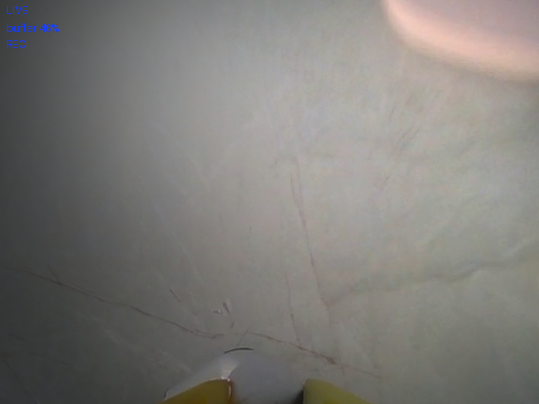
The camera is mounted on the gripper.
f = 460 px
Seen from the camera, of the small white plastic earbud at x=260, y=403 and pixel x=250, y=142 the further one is pixel x=250, y=142.
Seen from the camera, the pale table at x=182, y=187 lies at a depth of 14.3 centimetres.
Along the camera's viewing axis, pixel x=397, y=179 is 12.5 centimetres out.
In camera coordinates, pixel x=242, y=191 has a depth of 13.7 centimetres.
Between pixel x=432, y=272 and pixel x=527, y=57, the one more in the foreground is pixel x=527, y=57.
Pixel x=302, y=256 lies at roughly 13.2 centimetres from the camera.
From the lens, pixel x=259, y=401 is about 8.0 centimetres away.
